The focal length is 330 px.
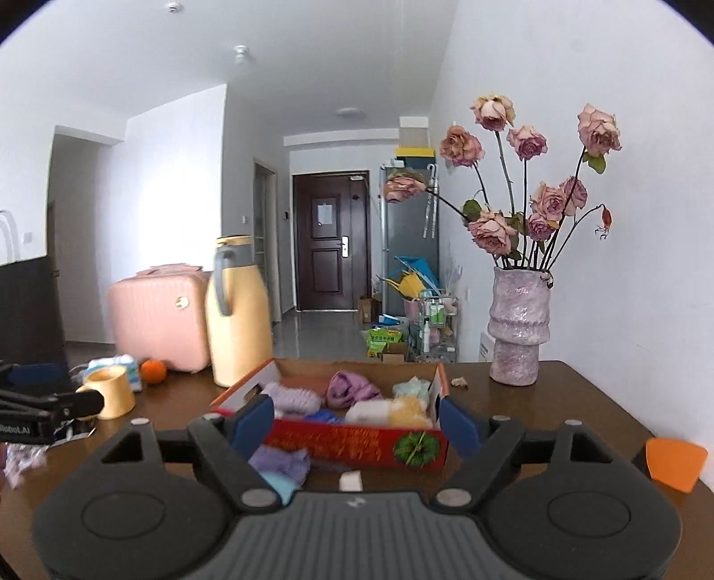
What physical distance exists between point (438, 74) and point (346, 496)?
319.7cm

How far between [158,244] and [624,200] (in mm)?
3454

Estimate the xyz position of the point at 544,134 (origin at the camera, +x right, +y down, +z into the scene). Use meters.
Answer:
(0.554, -0.553, 0.758)

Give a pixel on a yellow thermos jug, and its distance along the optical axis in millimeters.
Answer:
(239, 312), 630 millimeters

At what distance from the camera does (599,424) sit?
17.46 inches

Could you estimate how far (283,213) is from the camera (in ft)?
14.67

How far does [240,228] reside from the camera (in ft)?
10.41

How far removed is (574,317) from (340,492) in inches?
33.74

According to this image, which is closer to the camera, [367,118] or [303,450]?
[303,450]

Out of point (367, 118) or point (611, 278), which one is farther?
point (367, 118)

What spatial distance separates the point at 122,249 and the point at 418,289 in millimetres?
3049

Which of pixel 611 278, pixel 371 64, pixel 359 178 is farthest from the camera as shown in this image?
pixel 359 178

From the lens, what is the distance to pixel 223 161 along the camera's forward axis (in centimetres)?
265.6

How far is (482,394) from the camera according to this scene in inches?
23.98

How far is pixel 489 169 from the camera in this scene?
138.0 cm

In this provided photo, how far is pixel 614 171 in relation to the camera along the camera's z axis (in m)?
0.47

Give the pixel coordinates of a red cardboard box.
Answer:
[357, 444]

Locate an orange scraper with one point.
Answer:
(676, 462)

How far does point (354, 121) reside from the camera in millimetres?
3744

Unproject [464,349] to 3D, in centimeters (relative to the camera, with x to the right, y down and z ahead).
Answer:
(67.2, 18.5, 201.8)
